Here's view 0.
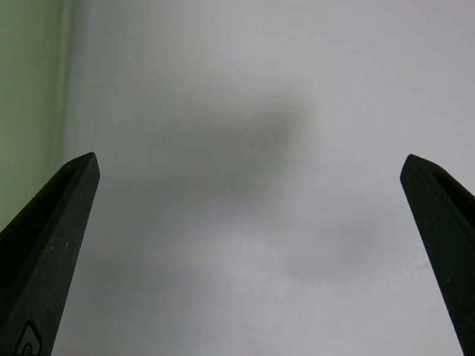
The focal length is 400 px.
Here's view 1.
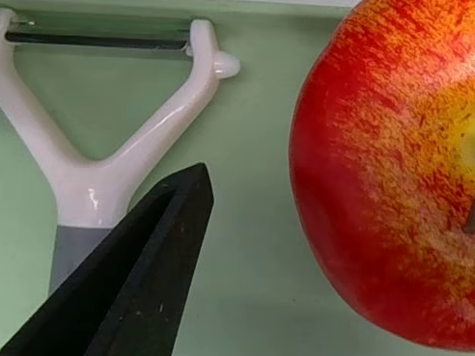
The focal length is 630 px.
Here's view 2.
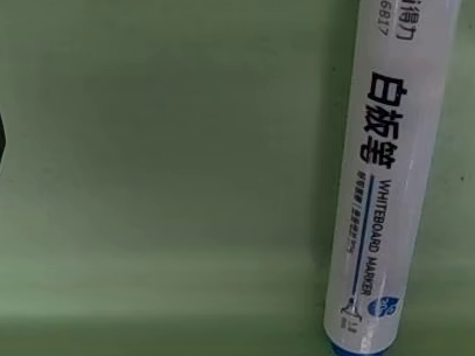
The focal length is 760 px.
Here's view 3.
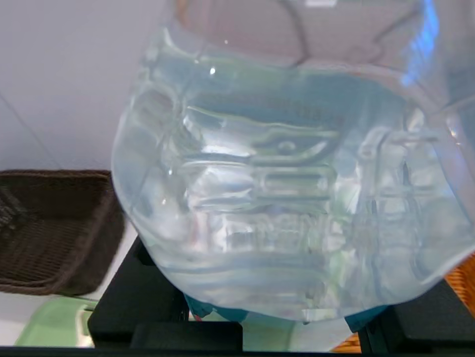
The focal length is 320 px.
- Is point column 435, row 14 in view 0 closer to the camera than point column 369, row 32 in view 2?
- nope
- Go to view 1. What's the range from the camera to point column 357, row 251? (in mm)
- about 112mm
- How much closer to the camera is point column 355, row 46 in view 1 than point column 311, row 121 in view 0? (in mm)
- 102mm
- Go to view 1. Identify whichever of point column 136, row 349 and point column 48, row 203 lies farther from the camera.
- point column 48, row 203
